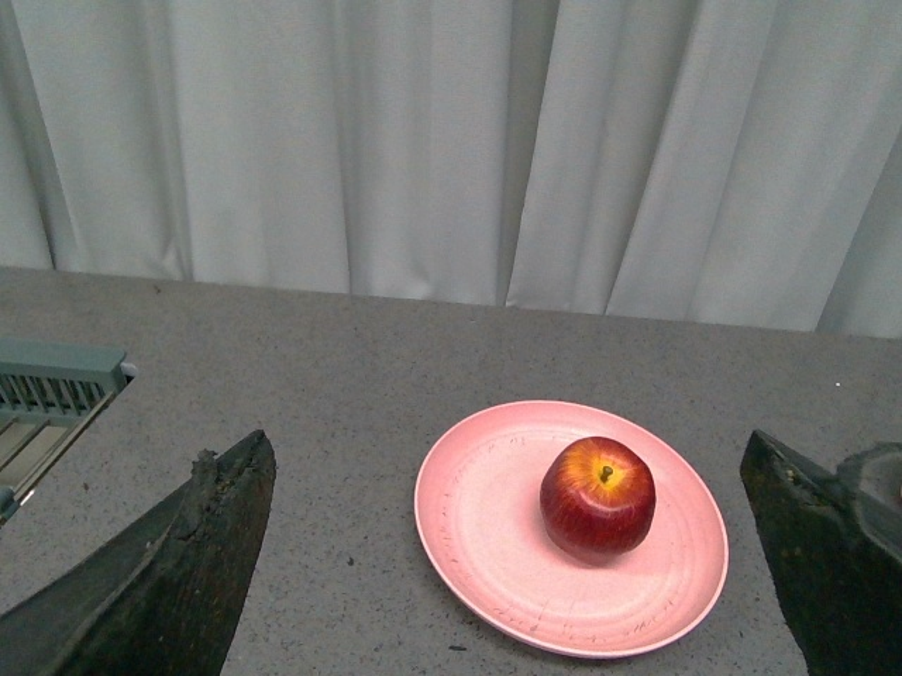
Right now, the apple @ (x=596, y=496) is 11.4 inches from the gripper tips.
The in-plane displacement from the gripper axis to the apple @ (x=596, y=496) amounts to 3.4 inches right and 7.9 inches down.
